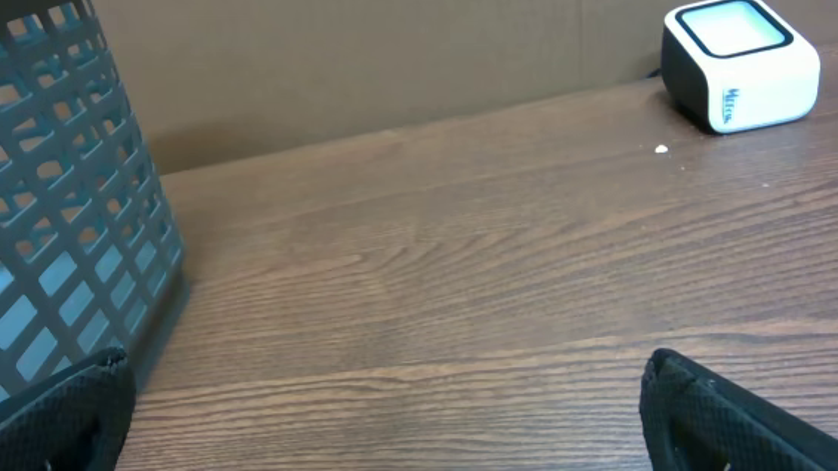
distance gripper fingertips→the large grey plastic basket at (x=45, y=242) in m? 0.242
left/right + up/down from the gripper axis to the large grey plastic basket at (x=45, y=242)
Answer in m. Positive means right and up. [-0.181, -0.058]
